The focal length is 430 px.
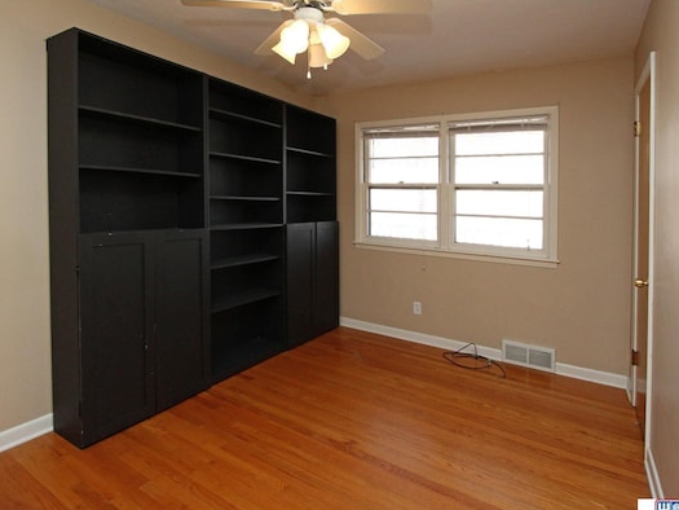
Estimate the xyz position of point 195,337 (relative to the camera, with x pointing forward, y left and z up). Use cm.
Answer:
(297, 100, -57)

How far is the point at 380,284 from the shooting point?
4397 millimetres

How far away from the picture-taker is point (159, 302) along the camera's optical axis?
270 centimetres

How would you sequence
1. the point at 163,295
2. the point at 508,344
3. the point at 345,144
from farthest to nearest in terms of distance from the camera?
the point at 345,144
the point at 508,344
the point at 163,295

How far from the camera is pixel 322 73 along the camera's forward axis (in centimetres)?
383

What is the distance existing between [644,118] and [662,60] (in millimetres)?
618

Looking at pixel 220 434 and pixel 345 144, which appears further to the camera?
pixel 345 144

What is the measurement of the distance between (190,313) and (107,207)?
34.7 inches

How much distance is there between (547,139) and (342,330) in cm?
261

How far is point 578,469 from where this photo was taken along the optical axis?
7.32ft

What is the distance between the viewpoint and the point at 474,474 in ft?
7.16

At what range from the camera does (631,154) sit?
10.2 feet

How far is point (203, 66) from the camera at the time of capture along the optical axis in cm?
333

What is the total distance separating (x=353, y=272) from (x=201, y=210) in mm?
1998

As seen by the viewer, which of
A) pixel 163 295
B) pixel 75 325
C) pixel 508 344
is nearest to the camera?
pixel 75 325

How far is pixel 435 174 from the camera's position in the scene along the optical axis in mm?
4029

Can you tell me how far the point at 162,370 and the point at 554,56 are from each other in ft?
11.8

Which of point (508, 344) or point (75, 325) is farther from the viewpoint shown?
point (508, 344)

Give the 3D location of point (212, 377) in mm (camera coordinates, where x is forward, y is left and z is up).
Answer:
(3149, 937, -902)

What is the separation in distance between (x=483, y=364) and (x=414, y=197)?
1.65 metres

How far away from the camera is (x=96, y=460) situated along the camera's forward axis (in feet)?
7.29

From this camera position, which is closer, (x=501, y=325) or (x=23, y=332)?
(x=23, y=332)

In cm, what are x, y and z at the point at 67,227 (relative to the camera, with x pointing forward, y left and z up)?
(230, 148, 15)
